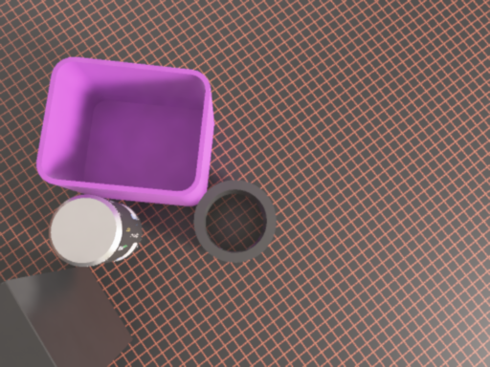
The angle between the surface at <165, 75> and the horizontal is 89 deg.
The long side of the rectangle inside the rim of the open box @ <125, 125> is 0.156 m.
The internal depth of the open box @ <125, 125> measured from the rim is 0.118 m.
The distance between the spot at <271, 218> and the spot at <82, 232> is 0.210 m.
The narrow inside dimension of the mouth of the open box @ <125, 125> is 0.126 m.
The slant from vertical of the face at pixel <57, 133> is 0 deg.
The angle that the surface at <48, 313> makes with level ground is 90 deg.
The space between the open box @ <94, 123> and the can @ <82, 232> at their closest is 0.006 m.
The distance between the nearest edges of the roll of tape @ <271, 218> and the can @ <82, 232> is 0.070 m.
